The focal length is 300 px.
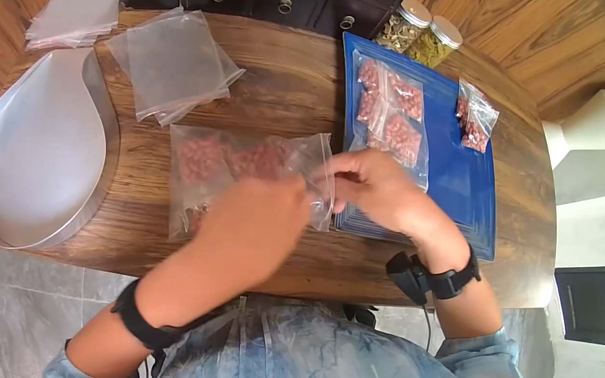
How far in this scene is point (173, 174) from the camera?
0.312 m

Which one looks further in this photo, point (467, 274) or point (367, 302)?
point (367, 302)

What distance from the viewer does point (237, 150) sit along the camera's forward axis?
0.335 metres

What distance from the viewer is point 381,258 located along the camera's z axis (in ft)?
1.248

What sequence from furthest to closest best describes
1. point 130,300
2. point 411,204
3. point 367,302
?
point 367,302 > point 411,204 > point 130,300

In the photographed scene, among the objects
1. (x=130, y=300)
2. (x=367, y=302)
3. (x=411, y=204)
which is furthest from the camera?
(x=367, y=302)

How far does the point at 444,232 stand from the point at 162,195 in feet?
0.993

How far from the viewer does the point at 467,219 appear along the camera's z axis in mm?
443

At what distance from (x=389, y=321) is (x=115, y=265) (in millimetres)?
1194

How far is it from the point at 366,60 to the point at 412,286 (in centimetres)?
32.0

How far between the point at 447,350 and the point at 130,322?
1.174 feet

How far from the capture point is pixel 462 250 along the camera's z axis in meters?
0.262

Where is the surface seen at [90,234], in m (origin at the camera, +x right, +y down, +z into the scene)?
(-0.246, 0.047, 0.281)

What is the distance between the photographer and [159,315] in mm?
190

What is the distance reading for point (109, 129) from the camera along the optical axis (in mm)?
311

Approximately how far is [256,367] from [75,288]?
1036 millimetres

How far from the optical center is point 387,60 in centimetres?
44.9

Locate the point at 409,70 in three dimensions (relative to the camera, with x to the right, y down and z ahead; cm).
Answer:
(19.2, -20.6, 46.5)

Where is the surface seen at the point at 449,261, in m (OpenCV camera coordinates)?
(0.148, 0.063, 0.262)

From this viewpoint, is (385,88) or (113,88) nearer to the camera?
(113,88)

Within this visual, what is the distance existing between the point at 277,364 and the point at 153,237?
199mm

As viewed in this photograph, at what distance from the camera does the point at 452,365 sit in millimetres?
268
